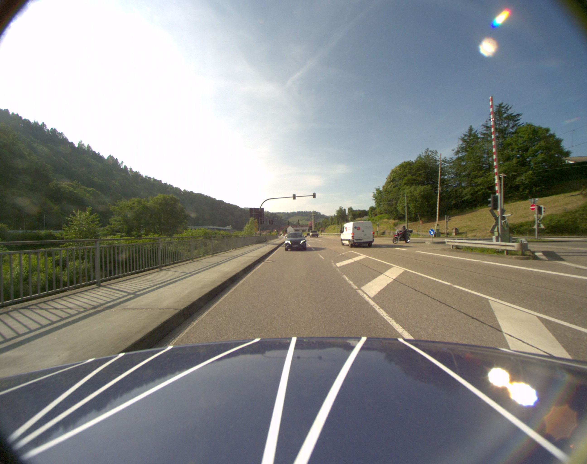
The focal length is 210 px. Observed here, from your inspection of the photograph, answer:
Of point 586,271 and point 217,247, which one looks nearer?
point 586,271

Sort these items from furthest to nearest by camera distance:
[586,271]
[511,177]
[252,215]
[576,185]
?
[511,177] → [576,185] → [252,215] → [586,271]

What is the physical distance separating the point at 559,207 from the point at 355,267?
39.3 m

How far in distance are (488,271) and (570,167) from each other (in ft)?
187

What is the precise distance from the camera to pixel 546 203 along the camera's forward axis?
31.2 meters

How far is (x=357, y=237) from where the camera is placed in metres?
16.5

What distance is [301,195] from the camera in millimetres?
30214

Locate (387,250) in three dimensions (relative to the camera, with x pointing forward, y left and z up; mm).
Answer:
(15187, -6819, -1152)

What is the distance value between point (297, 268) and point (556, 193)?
182 feet

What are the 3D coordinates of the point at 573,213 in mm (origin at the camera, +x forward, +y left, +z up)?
(26238, -35499, 2609)

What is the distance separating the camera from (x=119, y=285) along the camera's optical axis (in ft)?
19.5

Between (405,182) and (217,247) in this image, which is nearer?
(217,247)

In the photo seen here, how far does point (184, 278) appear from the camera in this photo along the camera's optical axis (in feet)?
22.8

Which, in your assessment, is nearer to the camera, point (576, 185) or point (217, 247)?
point (217, 247)

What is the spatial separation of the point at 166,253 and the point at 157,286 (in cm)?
261

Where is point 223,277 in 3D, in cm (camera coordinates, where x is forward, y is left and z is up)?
(713, 246, -149)

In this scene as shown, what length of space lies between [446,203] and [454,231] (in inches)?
929

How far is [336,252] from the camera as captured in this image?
14645mm

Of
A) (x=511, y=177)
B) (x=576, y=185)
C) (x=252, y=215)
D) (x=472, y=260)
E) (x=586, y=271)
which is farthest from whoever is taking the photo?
(x=511, y=177)

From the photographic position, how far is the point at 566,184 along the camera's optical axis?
3764 centimetres

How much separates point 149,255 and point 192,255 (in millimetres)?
2858

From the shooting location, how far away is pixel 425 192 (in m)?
44.9

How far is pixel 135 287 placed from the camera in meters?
5.71
